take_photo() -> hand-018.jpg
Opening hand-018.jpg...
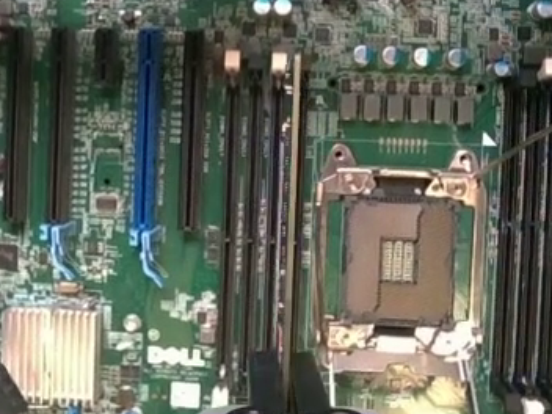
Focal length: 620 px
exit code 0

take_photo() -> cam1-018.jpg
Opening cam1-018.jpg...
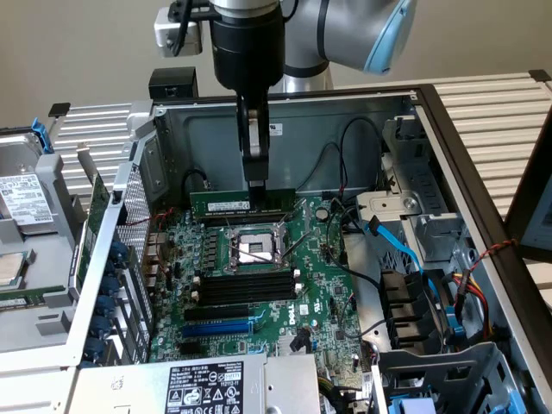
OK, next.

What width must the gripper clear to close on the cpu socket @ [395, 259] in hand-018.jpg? 7.5 cm.
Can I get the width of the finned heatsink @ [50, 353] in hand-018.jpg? 4.5 cm.
